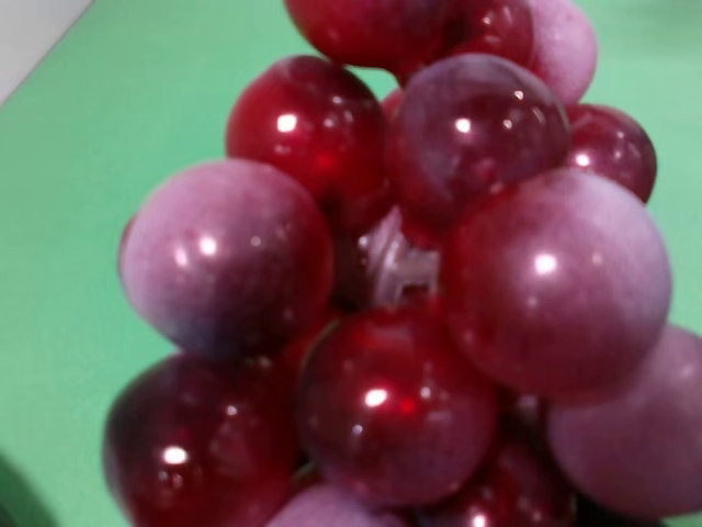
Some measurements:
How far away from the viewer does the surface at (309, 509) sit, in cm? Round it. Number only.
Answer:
8
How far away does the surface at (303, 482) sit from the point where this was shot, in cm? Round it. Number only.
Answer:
9
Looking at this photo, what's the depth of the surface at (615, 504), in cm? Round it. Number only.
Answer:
8
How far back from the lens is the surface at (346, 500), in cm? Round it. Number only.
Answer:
8
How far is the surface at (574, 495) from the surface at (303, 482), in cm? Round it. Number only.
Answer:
3
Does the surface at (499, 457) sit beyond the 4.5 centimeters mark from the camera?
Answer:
Yes.
